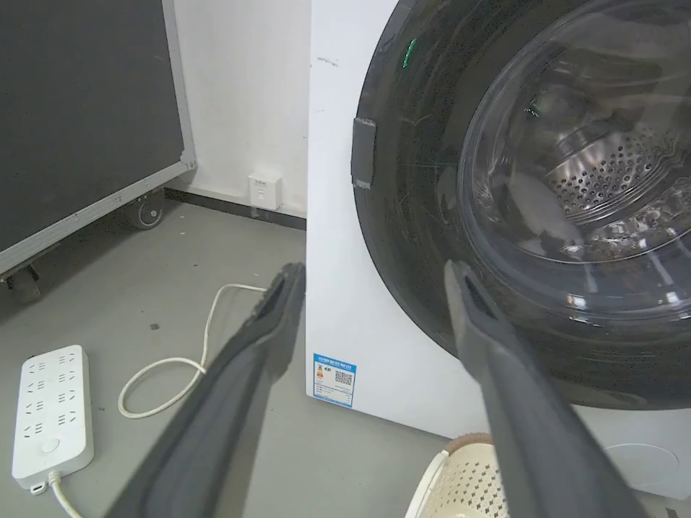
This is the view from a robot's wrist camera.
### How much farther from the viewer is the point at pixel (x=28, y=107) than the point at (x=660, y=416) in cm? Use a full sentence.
From the camera, the point at pixel (x=28, y=107) is more distant than the point at (x=660, y=416) by 24.8 cm.

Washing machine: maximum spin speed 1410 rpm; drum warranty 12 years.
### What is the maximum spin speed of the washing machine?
The washing machine's maximum spin speed is 1410 rpm.

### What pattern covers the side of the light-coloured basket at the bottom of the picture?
Rows of small holes

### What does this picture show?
A gripper's two dark fingers are in front of a white front-loading washing machine, with a basket, a white power strip and a dark wheeled board on the grey floor around it.

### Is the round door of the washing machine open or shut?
The washing machine's round door is shut.

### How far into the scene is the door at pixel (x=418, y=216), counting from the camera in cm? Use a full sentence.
The door at pixel (x=418, y=216) has a depth from the camera of 34.0 cm.

